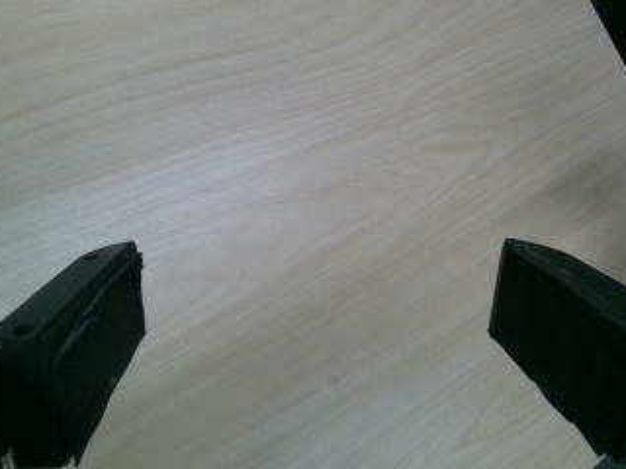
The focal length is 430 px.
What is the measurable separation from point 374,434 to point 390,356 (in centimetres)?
4.8

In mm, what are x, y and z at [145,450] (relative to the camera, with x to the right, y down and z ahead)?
(-90, 116, 219)

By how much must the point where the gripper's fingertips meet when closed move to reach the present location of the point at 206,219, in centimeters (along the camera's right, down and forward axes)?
(-6.4, -1.6, 13.9)

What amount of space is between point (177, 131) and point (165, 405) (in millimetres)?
160

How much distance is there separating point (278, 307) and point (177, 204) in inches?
3.45

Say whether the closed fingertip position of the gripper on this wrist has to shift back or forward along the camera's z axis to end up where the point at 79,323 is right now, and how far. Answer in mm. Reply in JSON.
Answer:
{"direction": "back", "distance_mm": 47}

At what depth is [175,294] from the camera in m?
0.239

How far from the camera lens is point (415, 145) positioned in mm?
316

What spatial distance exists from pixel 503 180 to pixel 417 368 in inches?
6.30

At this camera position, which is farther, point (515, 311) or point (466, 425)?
point (466, 425)

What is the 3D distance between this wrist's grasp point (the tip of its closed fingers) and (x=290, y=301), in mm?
153

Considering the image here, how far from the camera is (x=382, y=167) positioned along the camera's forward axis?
30.3 centimetres

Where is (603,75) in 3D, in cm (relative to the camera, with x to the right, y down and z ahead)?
(25.9, -14.3, 40.1)

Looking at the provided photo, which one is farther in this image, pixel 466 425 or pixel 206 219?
pixel 466 425

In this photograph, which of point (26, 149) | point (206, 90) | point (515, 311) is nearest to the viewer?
point (515, 311)

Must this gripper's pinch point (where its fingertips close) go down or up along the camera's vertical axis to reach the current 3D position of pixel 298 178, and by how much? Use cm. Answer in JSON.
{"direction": "up", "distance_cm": 4.4}

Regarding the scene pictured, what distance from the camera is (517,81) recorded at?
364 mm

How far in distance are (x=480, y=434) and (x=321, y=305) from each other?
0.458ft

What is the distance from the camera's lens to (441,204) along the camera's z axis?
1.031 feet

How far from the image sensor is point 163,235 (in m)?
0.242

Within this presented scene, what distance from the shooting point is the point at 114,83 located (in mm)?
247

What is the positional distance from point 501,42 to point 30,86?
1.164 feet

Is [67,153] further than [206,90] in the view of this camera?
No

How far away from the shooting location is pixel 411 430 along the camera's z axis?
275 mm

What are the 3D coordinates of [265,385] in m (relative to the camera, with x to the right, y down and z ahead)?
(-0.029, 0.089, 0.248)

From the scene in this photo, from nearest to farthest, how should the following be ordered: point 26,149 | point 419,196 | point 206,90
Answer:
point 26,149 → point 206,90 → point 419,196

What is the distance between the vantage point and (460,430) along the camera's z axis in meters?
0.287
